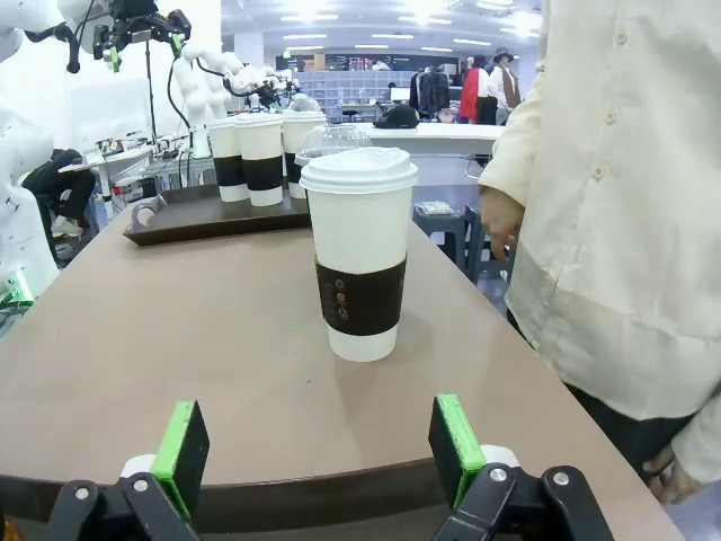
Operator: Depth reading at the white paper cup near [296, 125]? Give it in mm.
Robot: 713mm.
